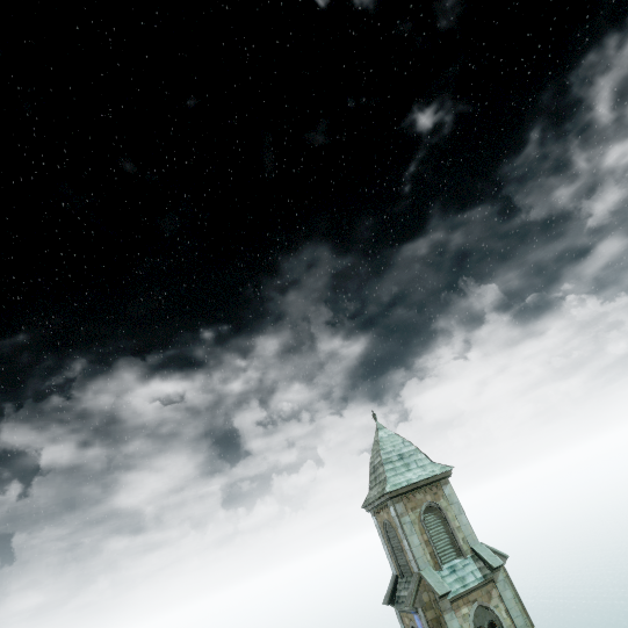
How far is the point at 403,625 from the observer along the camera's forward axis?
22.9 metres

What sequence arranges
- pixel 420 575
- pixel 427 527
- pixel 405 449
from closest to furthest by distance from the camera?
pixel 420 575, pixel 427 527, pixel 405 449

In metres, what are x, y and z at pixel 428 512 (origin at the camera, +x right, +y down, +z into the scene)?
(7.99, 15.51, 24.16)

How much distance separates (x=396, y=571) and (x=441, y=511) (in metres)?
5.78

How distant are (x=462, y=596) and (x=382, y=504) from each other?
275 inches

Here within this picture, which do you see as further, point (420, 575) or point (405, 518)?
point (405, 518)

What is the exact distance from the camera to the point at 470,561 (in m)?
22.3

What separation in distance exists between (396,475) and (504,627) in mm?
10179

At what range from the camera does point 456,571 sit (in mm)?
21669

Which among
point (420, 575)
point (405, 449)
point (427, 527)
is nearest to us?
point (420, 575)

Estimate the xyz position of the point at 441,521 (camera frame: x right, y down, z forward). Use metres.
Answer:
(8.80, 16.02, 23.88)

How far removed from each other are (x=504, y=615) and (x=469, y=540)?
164 inches

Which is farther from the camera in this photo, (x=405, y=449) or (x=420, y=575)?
(x=405, y=449)

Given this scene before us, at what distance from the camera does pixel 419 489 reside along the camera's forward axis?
24.9m

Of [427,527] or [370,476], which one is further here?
[370,476]

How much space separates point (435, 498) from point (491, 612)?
6759 mm

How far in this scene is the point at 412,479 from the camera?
2500cm

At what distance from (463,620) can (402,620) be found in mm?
5332

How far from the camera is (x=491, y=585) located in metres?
21.1

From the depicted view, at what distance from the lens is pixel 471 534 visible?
23.5 metres

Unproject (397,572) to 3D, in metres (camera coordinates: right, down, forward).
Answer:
(6.02, 20.44, 24.73)

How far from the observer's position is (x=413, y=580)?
2157 centimetres

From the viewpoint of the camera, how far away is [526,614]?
21.0m
